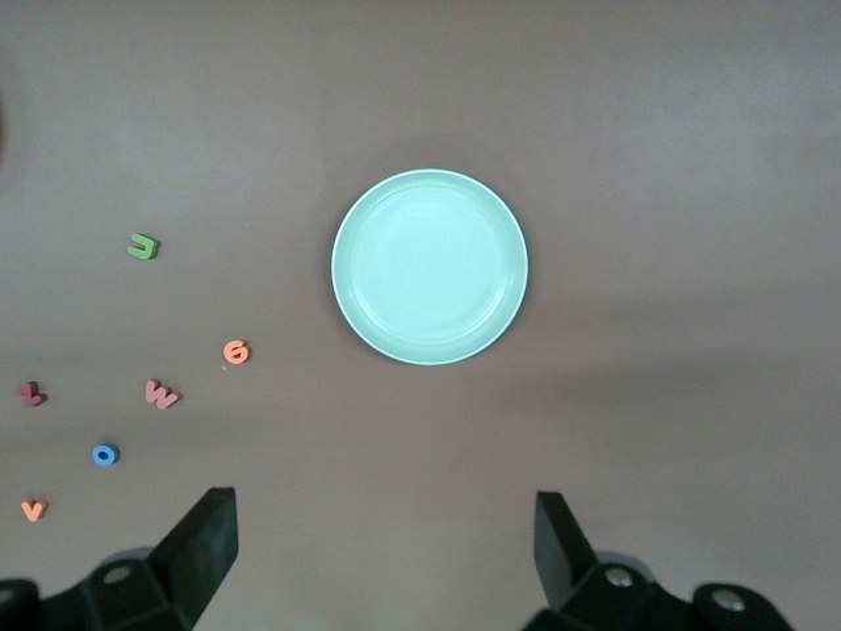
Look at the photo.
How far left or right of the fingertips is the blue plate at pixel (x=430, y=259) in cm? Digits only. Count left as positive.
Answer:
-2.1
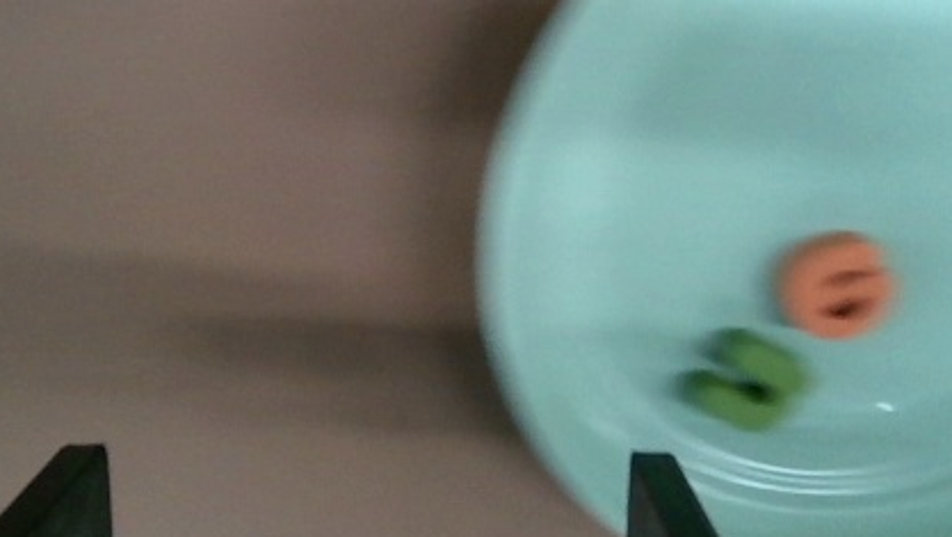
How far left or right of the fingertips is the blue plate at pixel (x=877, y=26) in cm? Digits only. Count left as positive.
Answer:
-11.2
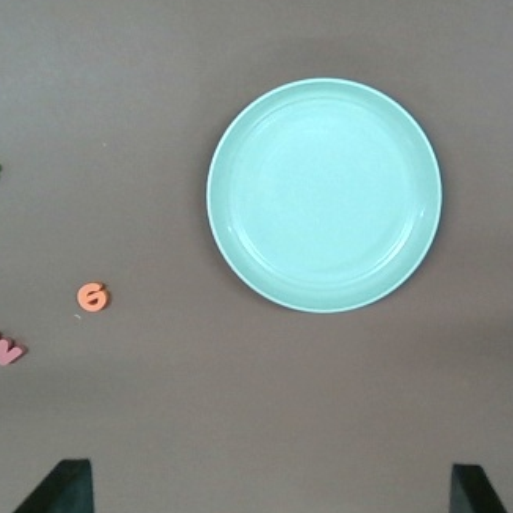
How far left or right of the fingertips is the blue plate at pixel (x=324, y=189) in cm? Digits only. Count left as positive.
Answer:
-2.1
